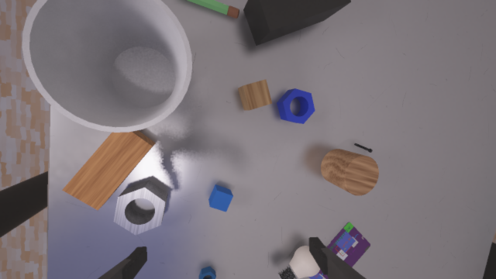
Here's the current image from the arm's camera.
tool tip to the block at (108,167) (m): 0.121
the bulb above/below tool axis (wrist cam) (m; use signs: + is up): -0.067
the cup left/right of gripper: left
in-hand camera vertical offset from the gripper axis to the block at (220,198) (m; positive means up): +0.014
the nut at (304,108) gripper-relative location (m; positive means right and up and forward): (+0.075, +0.104, +0.084)
